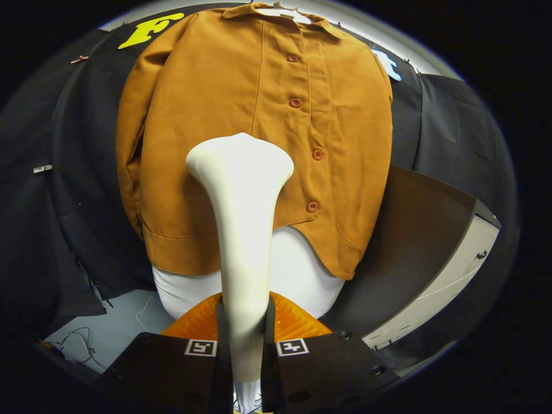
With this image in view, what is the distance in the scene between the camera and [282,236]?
24.4cm

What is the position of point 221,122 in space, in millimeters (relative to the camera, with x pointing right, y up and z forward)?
(-59, 113, 190)

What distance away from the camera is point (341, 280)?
11.67 inches

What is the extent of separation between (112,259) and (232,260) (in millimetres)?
941

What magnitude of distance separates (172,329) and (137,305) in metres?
1.273

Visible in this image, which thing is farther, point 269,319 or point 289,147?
point 289,147

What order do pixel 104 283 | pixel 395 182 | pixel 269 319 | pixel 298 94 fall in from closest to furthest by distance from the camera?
1. pixel 269 319
2. pixel 298 94
3. pixel 395 182
4. pixel 104 283

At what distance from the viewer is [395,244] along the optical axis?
0.737 feet

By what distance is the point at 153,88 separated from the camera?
0.157 metres

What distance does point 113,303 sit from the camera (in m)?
0.713

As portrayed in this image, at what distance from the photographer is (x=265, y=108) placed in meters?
0.203

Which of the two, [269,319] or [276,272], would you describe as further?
[276,272]

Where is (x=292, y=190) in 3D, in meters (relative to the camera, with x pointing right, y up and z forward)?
(0.021, 0.023, 0.231)

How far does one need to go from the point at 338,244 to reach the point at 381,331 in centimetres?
19.7

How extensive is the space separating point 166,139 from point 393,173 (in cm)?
30.8

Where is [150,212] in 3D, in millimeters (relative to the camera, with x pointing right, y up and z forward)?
(-149, -6, 190)

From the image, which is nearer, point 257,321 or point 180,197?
point 257,321

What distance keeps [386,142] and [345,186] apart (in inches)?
4.38

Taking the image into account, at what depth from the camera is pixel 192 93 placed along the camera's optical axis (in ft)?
0.550

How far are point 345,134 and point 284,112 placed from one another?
0.091m

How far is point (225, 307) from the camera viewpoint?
104mm

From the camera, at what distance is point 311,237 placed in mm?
247

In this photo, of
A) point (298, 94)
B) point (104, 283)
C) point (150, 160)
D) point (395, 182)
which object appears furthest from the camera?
point (104, 283)
